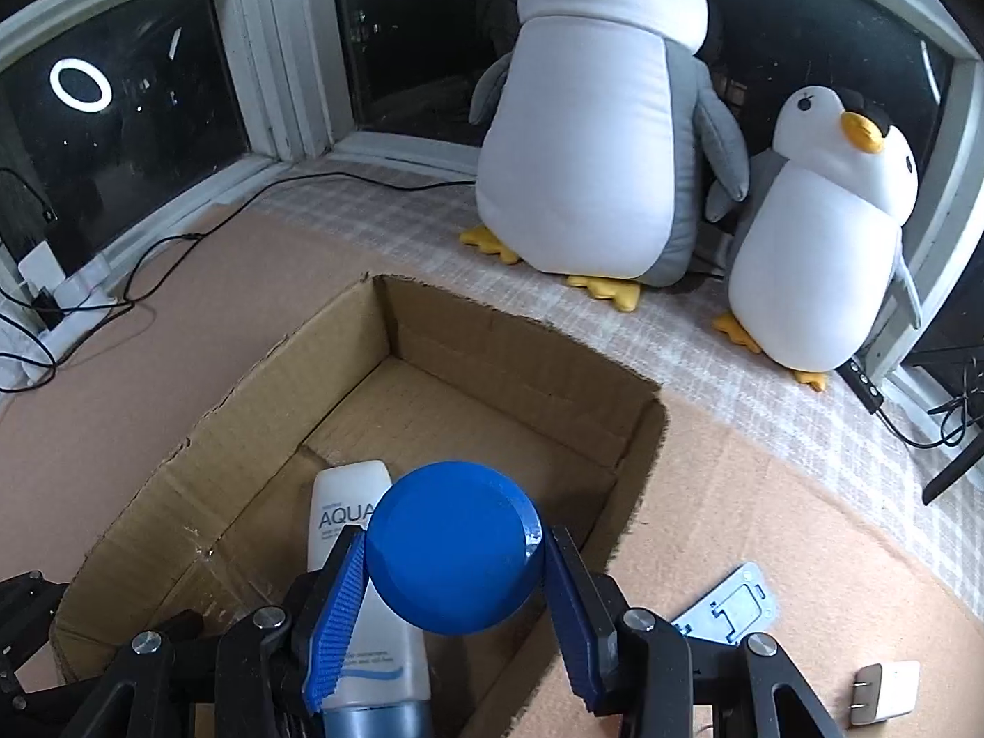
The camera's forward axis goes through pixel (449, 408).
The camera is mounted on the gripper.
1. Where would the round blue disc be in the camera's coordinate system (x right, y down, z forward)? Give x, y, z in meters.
(0.000, 0.028, 0.104)
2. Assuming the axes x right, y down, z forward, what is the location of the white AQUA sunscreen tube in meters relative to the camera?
(-0.026, 0.102, 0.128)
